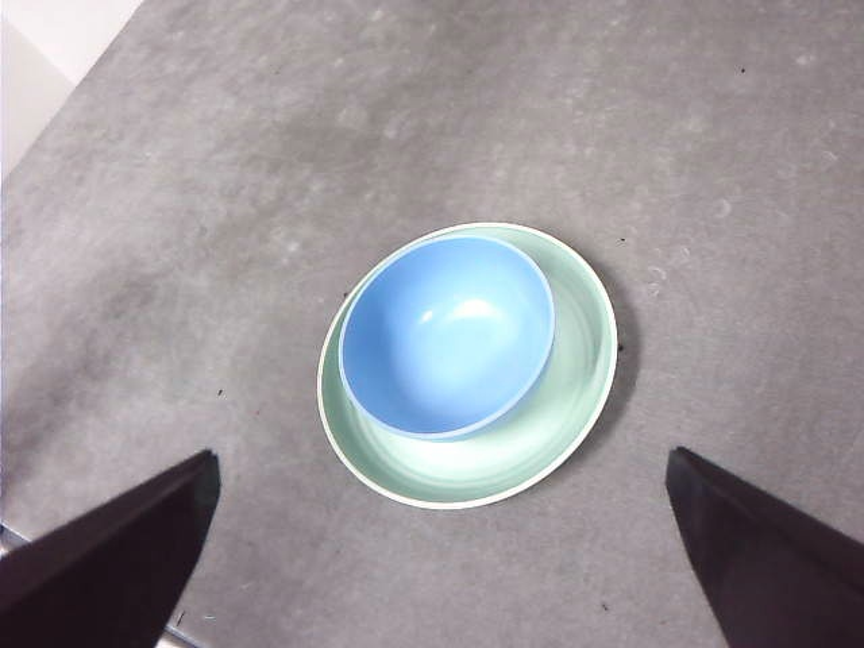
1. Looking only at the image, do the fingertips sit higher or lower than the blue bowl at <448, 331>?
In the image, the fingertips appear lower than the blue bowl at <448, 331>.
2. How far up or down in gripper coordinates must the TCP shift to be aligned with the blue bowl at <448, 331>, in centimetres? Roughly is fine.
The gripper's vertical error to the blue bowl at <448, 331>, expressed in its own frame, is 9 centimetres down.
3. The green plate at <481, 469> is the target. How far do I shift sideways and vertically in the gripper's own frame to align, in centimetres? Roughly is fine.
To line the gripper up with the green plate at <481, 469> in its own frame, it should move 2 centimetres to the right and 15 centimetres down.
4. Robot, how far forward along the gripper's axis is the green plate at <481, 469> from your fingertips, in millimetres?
About 210 millimetres, forward only.
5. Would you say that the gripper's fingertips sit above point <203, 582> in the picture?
Yes.
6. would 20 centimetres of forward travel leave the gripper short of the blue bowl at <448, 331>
yes
